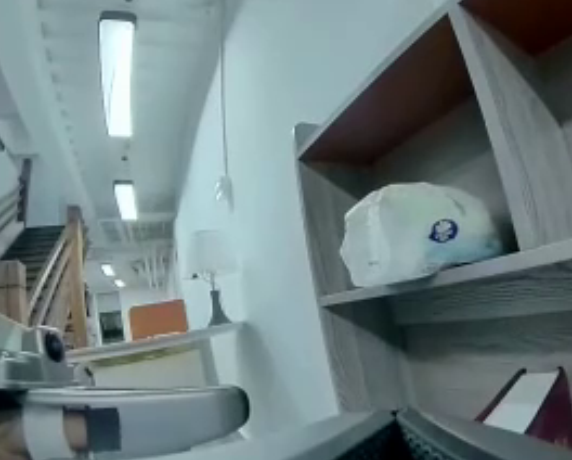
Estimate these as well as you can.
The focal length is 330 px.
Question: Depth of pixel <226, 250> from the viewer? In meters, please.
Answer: 1.295

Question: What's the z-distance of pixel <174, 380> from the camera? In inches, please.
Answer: 31.8

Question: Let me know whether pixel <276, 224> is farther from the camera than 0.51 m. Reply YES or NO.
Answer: YES.

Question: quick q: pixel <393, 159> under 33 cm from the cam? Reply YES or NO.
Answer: NO.

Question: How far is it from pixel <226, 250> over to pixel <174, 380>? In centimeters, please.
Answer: 57.1

